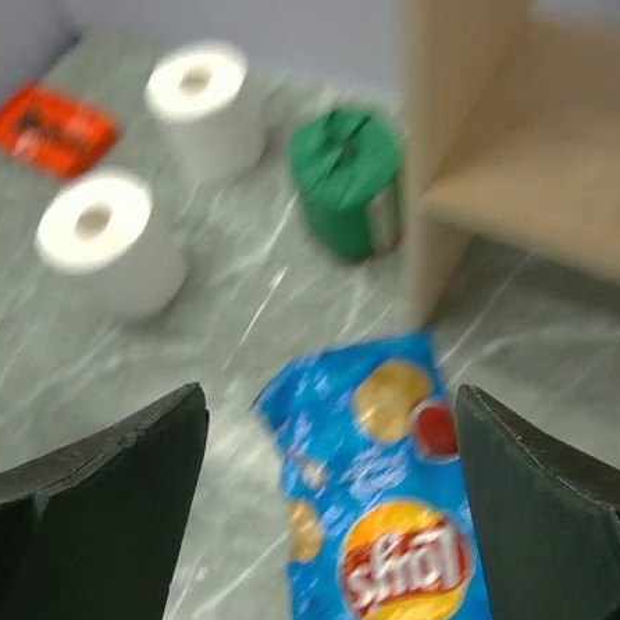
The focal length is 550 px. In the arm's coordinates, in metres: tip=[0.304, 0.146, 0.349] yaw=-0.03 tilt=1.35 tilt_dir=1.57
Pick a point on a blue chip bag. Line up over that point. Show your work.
Blue chip bag: pixel (385, 570)
Spot straight below the gripper: (396, 535)
Gap right in the image ≈ -0.009 m
Gap up in the image ≈ -0.025 m
Image right, in the arm's axes = (cos(yaw), sin(yaw)) = (cos(-0.03), sin(-0.03)) = (1.000, -0.030)
Image up, in the arm's axes = (-sin(yaw), cos(yaw)) = (0.030, 1.000)
Move = gap right * image right + gap up * image up = -0.009 * (1.000, -0.030) + (-0.025) * (0.030, 1.000) = (-0.010, -0.025) m
New position = tip + move = (0.304, 0.146) + (-0.010, -0.025) = (0.294, 0.121) m
Length of the move = sqrt((-0.010)^2 + (-0.025)^2) = 0.027 m
Lined up to begin with (within 0.02 m)? 0.027 >= 0.02, so no
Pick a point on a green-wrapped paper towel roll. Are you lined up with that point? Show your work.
Green-wrapped paper towel roll: pixel (345, 156)
Spot straight below the gripper: (396, 535)
Gap right in the image ≈ -0.031 m
Gap up in the image ≈ 0.318 m
Image right, in the arm's axes = (cos(yaw), sin(yaw)) = (cos(-0.03), sin(-0.03)) = (1.000, -0.030)
Image up, in the arm's axes = (-sin(yaw), cos(yaw)) = (0.030, 1.000)
Move = gap right * image right + gap up * image up = -0.031 * (1.000, -0.030) + 0.318 * (0.030, 1.000) = (-0.021, 0.319) m
New position = tip + move = (0.304, 0.146) + (-0.021, 0.319) = (0.283, 0.465) m
Length of the move = sqrt((-0.021)^2 + 0.319^2) = 0.320 m
Lined up (within 0.02 m)? 0.320 >= 0.02, so no
